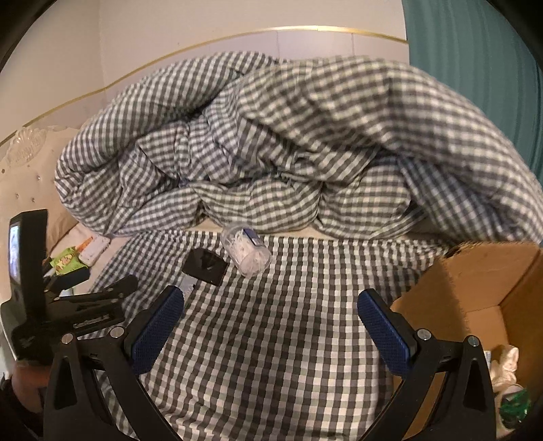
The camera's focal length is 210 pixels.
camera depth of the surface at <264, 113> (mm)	282
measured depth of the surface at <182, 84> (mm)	319
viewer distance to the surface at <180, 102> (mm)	341
